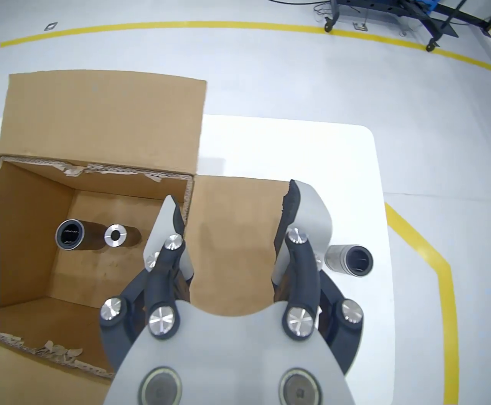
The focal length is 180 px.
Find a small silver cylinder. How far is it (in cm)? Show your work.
Position in the image: (118, 235)
Opposite edges: (122, 224), (122, 246)
Size in the image = 246 - 224 = 22 px
Actual size ≈ 3.7 cm
Distance = focal length × actual size / size in the image = 180 × 3.7 / 22 = 30.3 cm
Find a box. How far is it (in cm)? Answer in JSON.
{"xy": [99, 147], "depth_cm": 22.5}
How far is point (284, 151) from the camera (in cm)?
41.7
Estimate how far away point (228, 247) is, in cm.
19.9
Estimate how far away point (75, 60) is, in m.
1.335
